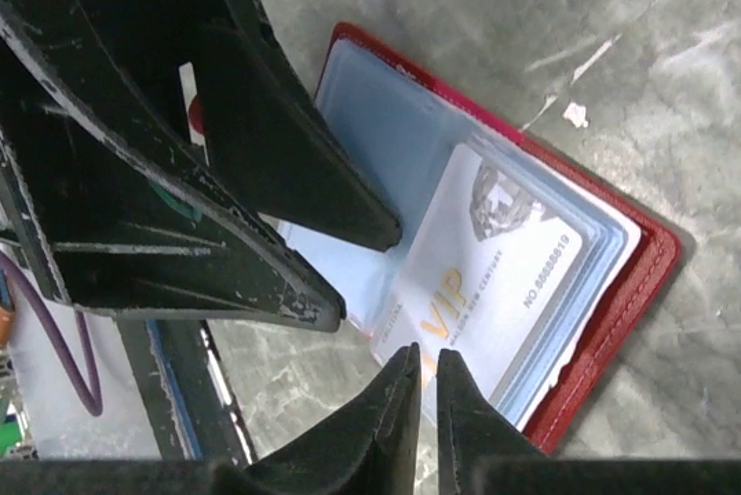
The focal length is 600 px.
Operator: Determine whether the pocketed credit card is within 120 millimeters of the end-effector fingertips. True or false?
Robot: True.
